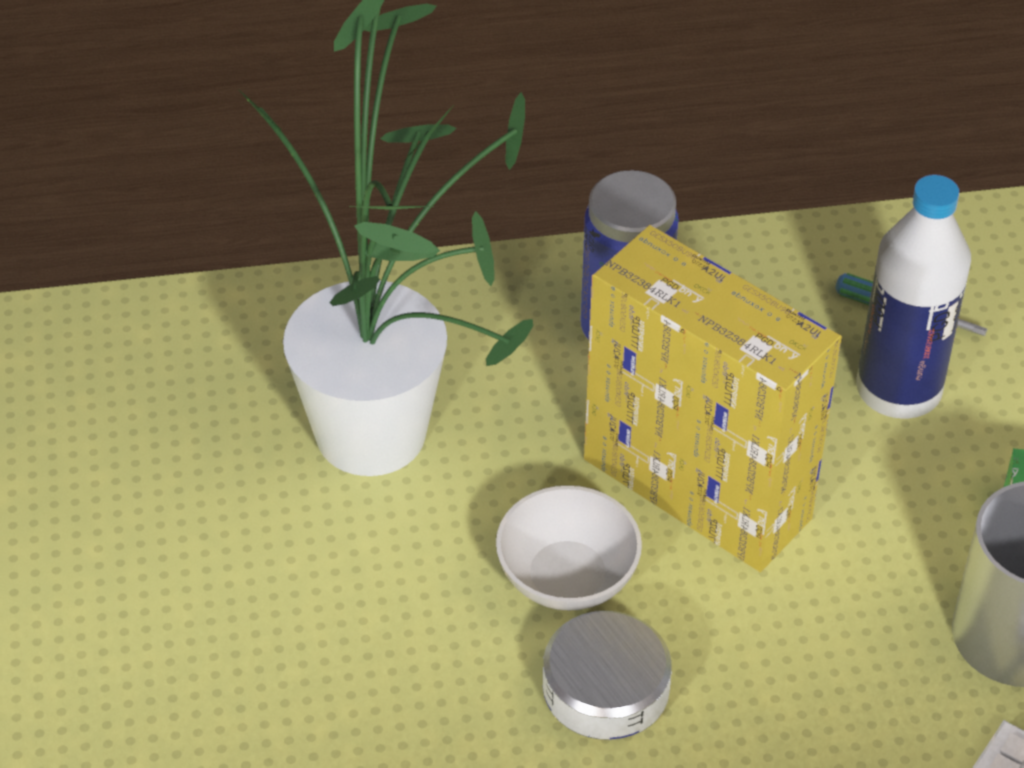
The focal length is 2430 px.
From the lens, the bowl seen at (568, 547) is about 1.70 meters away.
The depth of the can seen at (606, 675) is 1.60 meters.
The camera is separated from the bottle seen at (915, 305) by 1.70 meters.
Weighing the box seen at (707, 395) against the spot at pixel (583, 201) for camera distance, the nearer is the box seen at (707, 395).
The distance from the camera to the spot at pixel (30, 744) comes out to 1.60 meters.
In this photo, of the spot at pixel (567, 533) and the spot at pixel (430, 236), the more distant one is the spot at pixel (430, 236).
